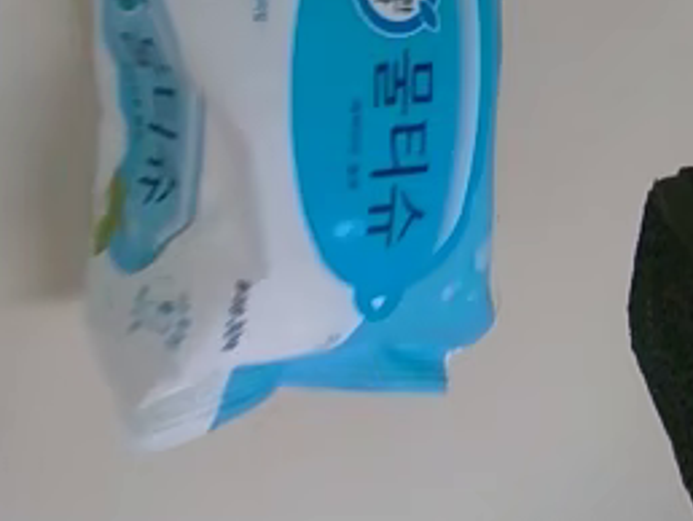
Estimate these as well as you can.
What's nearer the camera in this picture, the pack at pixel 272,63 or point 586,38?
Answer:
The pack at pixel 272,63.
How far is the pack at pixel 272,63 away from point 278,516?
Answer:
14.4 centimeters.
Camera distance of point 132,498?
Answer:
25.1 centimeters.
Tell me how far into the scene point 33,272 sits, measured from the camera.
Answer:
22.0 centimeters.
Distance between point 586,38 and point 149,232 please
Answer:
15.4 centimeters.
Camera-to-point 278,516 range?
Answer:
27.6 centimeters.
